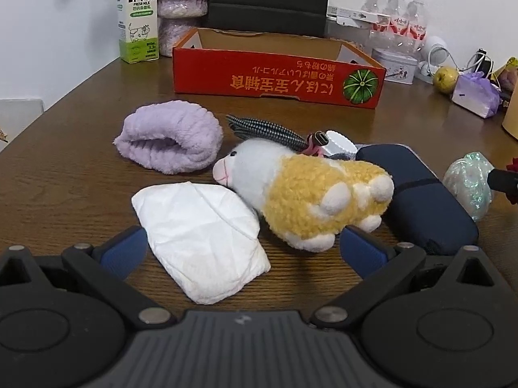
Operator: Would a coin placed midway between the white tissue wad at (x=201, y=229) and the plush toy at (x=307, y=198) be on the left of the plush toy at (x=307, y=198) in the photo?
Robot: yes
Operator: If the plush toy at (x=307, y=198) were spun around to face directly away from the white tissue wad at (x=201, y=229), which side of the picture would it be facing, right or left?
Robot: right
